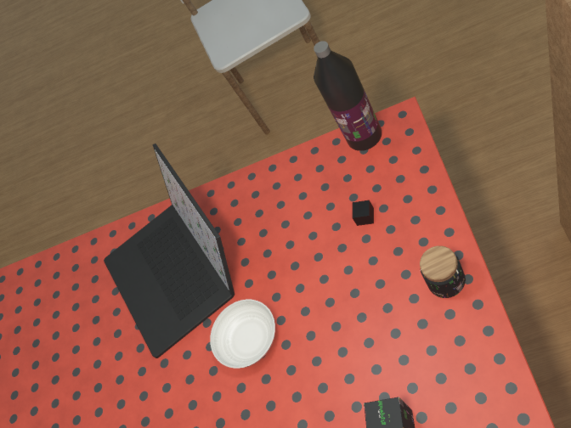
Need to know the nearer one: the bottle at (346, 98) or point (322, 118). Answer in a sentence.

The closer one is the bottle at (346, 98).

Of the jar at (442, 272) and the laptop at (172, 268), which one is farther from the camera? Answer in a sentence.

The laptop is further away.

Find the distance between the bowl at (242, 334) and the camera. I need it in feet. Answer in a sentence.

I'd say 4.6ft.

